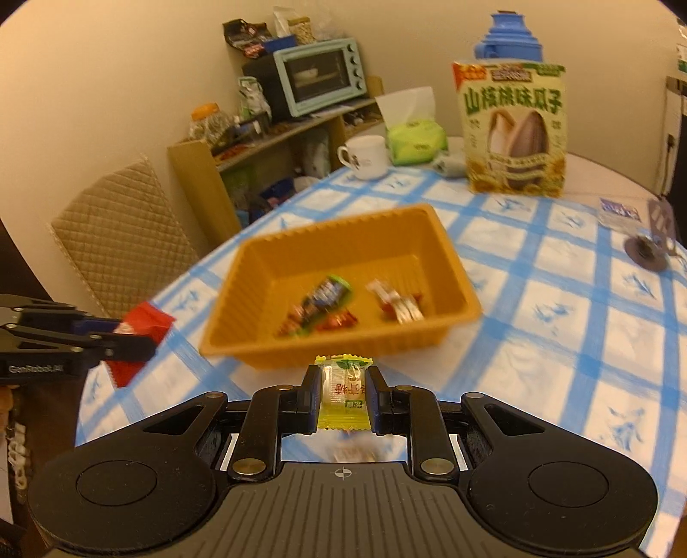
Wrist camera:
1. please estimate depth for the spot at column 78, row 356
13.3 cm
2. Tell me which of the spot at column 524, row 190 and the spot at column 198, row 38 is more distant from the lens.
the spot at column 198, row 38
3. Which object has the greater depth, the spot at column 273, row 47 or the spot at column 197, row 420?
the spot at column 273, row 47
